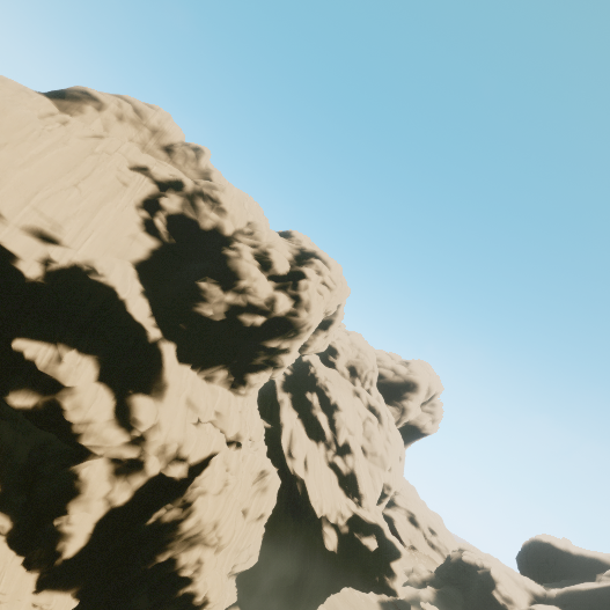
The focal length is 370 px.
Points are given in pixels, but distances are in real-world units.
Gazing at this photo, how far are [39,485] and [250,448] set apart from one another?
21894 millimetres

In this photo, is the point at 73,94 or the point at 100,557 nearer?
the point at 100,557

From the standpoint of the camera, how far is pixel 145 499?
23.7 meters

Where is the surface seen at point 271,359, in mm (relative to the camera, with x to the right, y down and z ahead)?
(-3079, 5025, 33274)

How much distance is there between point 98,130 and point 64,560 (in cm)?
3459

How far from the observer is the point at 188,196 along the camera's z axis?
35634mm

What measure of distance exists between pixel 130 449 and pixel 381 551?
3333cm

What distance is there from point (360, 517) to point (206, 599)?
21347mm

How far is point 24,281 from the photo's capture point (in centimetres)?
2427

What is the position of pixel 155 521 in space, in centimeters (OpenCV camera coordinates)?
(-968, 1406, 2290)

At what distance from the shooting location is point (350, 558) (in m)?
41.4

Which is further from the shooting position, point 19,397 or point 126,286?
point 126,286

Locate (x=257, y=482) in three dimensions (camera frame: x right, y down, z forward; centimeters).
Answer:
(-444, 1657, 3347)

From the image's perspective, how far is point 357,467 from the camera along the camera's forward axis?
48.0m

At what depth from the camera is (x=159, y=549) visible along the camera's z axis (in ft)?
79.5

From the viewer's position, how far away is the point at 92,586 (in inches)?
900

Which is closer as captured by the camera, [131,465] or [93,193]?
[131,465]

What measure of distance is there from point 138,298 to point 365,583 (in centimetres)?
3942

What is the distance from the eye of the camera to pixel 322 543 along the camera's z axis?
40232 millimetres

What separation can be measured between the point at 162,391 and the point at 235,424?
667 cm

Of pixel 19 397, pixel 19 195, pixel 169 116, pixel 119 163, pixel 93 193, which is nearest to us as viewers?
pixel 19 397

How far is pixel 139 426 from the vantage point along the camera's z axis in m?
24.2

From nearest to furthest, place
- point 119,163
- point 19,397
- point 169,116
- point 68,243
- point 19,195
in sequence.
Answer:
point 19,397
point 19,195
point 68,243
point 119,163
point 169,116
